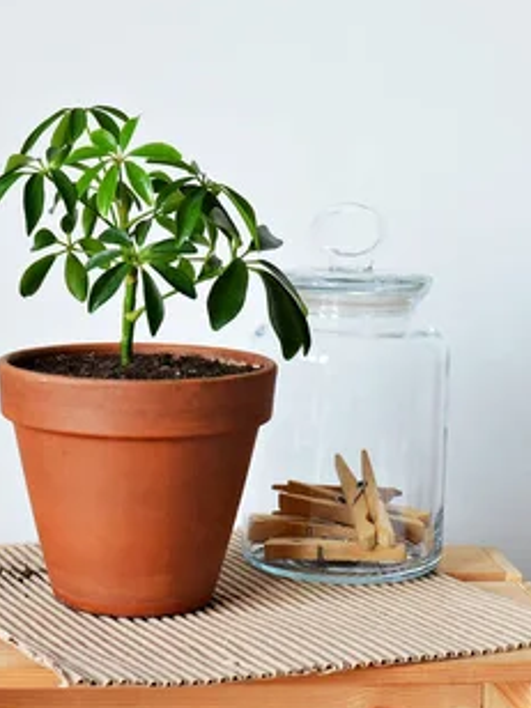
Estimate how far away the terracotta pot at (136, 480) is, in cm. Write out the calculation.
Edge pixels: (0, 393), (275, 393)
True size ≈ 19.6 cm
Apparent size = 275 − 0 = 275 px
Focal length ≈ 1540 px
Distance = focal length × true size / apparent size = 1540 × 19.6 / 275 = 109.8 cm
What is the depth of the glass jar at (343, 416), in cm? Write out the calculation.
Edge pixels: (358, 204), (339, 583)
True size ≈ 32.0 cm
Apparent size = √((358 − 339)² + (583 − 204)²) = 379 px
Distance = focal length × true size / apparent size = 1540 × 32.0 / 379 = 130.0 cm
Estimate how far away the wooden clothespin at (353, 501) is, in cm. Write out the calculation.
Edge pixels: (362, 451), (373, 548)
True size ≈ 7.8 cm
Apparent size = √((373 − 362)² + (548 − 451)²) = 98 px
Distance = focal length × true size / apparent size = 1540 × 7.8 / 98 = 122.6 cm
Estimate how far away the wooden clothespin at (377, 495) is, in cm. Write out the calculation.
Edge pixels: (364, 449), (388, 548)
True size ≈ 8.2 cm
Apparent size = √((388 − 364)² + (548 − 449)²) = 102 px
Distance = focal length × true size / apparent size = 1540 × 8.2 / 102 = 123.8 cm
